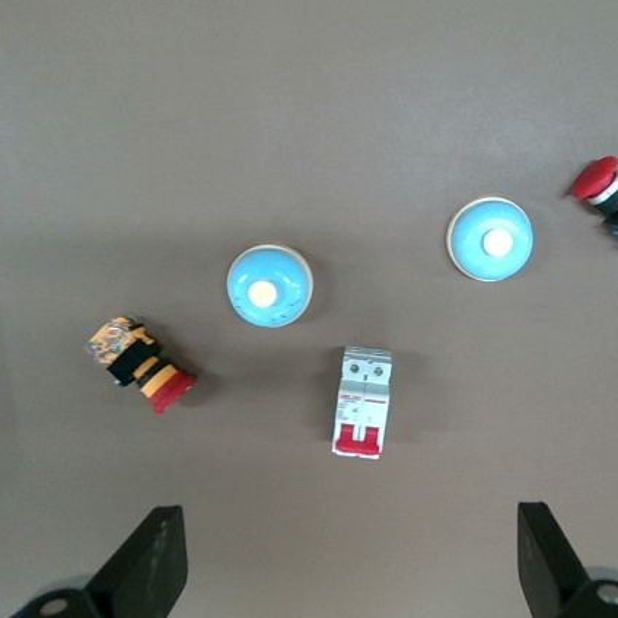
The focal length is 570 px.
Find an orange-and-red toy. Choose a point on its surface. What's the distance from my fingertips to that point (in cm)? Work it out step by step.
Where the fingertips would meet: at (350, 513), depth ~ 16.4 cm
Orange-and-red toy: at (120, 346), depth ~ 41.9 cm
Forward = object depth - fingertip depth = 41.9 - 16.4 = 25.5 cm
Right of the fingertips ~ -18.9 cm
Down from the fingertips ~ -3.1 cm
Total distance = sqrt(forward**2 + right**2 + down**2) = sqrt(25.5**2 + (-18.9)**2 + (-3.1)**2) = 31.9 cm
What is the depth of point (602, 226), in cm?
43.3
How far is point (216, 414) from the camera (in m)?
0.461
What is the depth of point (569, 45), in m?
0.406
